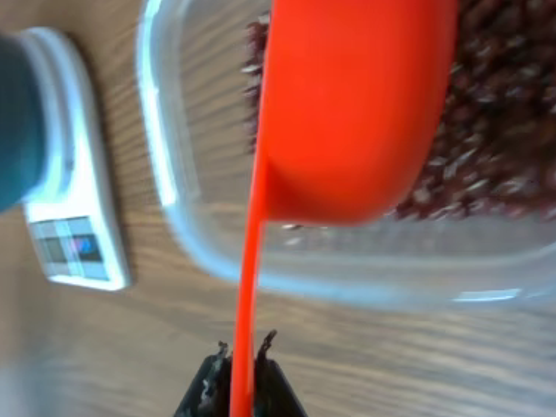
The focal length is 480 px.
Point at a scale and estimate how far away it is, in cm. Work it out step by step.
Location: (68, 204)
Endpoints: (34, 28), (85, 287)
Size in the image = sqrt((85 - 34)^2 + (287 - 28)^2) = 264 px
Actual size: about 21.4 cm
Depth = focal length * actual size / size in the image = 480 * 21.4 / 264 = 38.9 cm
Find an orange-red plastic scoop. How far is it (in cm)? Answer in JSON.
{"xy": [363, 33], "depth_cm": 8.7}
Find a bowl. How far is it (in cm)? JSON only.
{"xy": [393, 265], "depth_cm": 20.3}
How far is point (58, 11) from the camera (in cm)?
40.2
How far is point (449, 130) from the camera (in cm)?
14.8
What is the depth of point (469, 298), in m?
0.181
